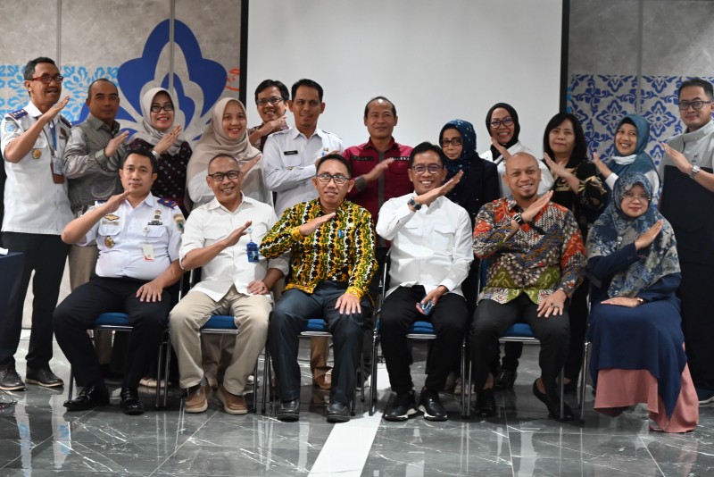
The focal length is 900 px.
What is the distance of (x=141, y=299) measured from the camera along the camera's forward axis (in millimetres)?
4562

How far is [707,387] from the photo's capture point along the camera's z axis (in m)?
4.83

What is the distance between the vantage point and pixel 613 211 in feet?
15.0

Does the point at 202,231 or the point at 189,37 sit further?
the point at 189,37

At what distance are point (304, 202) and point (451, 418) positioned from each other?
1.36 meters

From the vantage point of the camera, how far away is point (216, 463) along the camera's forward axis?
3.71m

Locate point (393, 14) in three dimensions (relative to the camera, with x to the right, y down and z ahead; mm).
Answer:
(247, -1529, 6180)

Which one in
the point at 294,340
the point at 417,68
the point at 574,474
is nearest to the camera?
the point at 574,474

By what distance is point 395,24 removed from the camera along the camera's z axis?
20.3ft

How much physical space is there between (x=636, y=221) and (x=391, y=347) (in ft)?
4.52

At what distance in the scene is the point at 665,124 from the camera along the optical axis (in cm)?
662

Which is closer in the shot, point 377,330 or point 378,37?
point 377,330

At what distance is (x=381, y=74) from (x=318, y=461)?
319cm

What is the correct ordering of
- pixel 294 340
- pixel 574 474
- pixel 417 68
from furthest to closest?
pixel 417 68, pixel 294 340, pixel 574 474

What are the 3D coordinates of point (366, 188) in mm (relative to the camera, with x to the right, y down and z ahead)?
(53, -284, 5086)

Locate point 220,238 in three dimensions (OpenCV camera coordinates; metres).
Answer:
(-0.71, 0.00, 4.71)

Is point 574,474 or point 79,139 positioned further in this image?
point 79,139

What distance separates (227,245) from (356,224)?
67 cm

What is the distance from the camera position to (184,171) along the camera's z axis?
16.7 feet

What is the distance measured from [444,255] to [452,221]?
0.19m

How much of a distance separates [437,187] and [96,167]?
6.06 ft

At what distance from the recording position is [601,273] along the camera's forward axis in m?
4.48

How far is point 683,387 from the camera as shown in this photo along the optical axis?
4.31 meters
